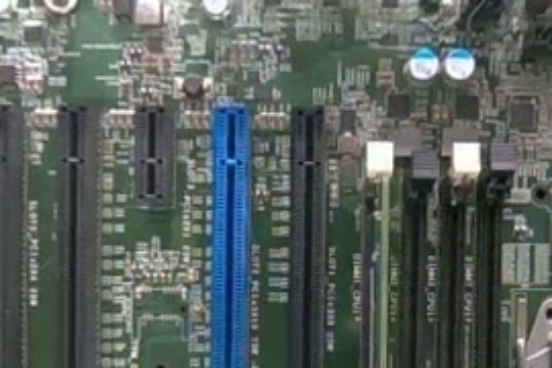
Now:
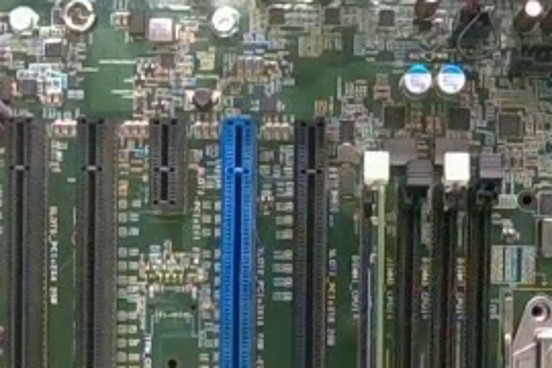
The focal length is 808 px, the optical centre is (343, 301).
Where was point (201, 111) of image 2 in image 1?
[191, 99]
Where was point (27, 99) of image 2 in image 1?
[5, 86]
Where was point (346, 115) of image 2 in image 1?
[347, 103]
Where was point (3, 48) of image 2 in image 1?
out of view
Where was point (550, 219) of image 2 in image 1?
out of view
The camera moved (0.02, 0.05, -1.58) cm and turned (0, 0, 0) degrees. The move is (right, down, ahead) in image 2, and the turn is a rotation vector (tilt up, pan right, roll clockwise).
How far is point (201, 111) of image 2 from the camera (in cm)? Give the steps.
Same point in image 1: (191, 99)
Lens distortion: small
Corrected for the turn = (191, 99) rotated by (0, 0, 0) degrees = (191, 99)
Parallax in y = 99 - 111 = -12 px
Pixels from centre = 99 - 301 = -202 px
Depth = (focal length × move down - pixels from centre × move ahead) / parallax = (808 × 0.05 - (-202) × (-1.58)) / (-12) = (40.4 - 319.16) / (-12) = -278.76 / (-12) = 23.2 cm
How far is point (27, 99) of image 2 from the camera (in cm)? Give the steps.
Same point in image 1: (5, 86)
Lens distortion: small
Corrected for the turn = (5, 86) rotated by (0, 0, 0) degrees = (5, 86)
Parallax in x = 5 - 27 = -22 px
Pixels from centre = 5 - 343 = -338 px
Depth = (focal length × move right - pixels from centre × move ahead) / parallax = (808 × 0.02 - (-338) × (-1.58)) / (-22) = (16.16 - 534.04) / (-22) = -517.88 / (-22) = 23.5 cm
